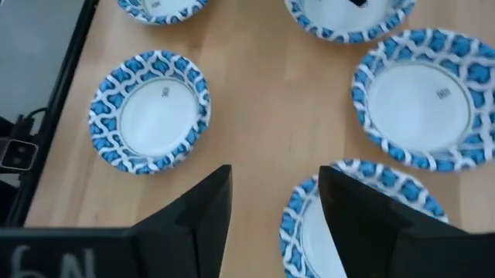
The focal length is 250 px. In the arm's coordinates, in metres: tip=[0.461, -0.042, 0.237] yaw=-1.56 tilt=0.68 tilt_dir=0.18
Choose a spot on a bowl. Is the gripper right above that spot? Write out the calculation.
Bowl: pixel (150, 108)
Spot straight below the gripper: (280, 206)
Error right in the picture ≈ -0.193 m
Error up in the picture ≈ 0.146 m
Picture right, in the arm's axes = (cos(yaw), sin(yaw)) = (cos(-1.56), sin(-1.56)) = (0.011, -1.000)
Picture up, in the arm's axes = (-sin(yaw), cos(yaw)) = (1.000, 0.011)
Move = error right × picture right + error up × picture up = -0.193 × (0.011, -1.000) + 0.146 × (1.000, 0.011) = (0.144, 0.195) m
New position = tip + move = (0.461, -0.042) + (0.144, 0.195) = (0.605, 0.153) m
Distance to move = √(0.144² + 0.195²) = 0.242 m
Lined up (within 0.02 m)? 0.242 ≥ 0.02, so no
